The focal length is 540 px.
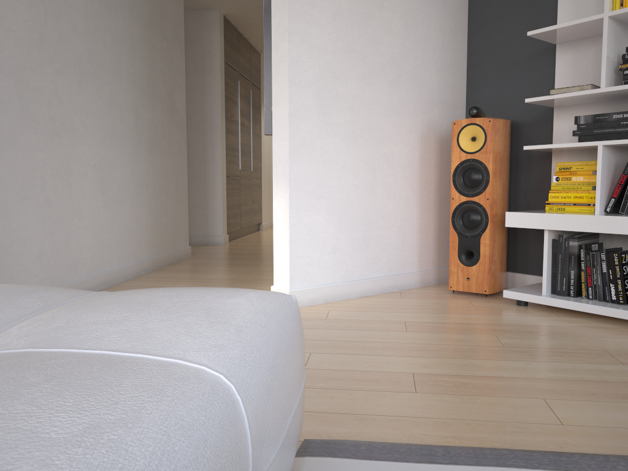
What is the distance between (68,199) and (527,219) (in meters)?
2.48

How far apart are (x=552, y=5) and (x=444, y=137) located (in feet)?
3.10

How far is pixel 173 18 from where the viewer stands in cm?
449

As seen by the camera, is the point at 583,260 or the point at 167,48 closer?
the point at 583,260

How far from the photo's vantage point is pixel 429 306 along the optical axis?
9.42 feet

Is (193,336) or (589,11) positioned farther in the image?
(589,11)

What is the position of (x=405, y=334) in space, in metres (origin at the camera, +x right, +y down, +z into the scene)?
(0.39, 0.43, 2.34)

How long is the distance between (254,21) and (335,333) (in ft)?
15.8

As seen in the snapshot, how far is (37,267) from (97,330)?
2.27m

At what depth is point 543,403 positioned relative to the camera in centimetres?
159

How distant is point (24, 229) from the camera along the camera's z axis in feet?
8.74

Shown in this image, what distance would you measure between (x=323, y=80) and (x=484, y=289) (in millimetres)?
1468

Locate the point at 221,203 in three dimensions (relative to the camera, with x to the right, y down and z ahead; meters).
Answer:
(-1.01, -0.34, 5.92)

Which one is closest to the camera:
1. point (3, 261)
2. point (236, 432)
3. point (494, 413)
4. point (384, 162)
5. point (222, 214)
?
point (236, 432)

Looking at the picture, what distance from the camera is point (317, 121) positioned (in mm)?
2868

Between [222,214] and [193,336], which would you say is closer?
[193,336]

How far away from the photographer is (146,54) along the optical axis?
399cm

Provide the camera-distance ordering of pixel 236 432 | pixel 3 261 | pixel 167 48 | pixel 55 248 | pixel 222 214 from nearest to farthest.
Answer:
pixel 236 432, pixel 3 261, pixel 55 248, pixel 167 48, pixel 222 214

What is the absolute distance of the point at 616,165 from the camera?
107 inches

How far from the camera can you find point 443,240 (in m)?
3.56

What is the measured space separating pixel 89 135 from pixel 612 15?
112 inches

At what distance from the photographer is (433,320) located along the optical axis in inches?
102

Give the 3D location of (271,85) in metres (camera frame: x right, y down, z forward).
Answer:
(-0.23, -0.80, 2.91)
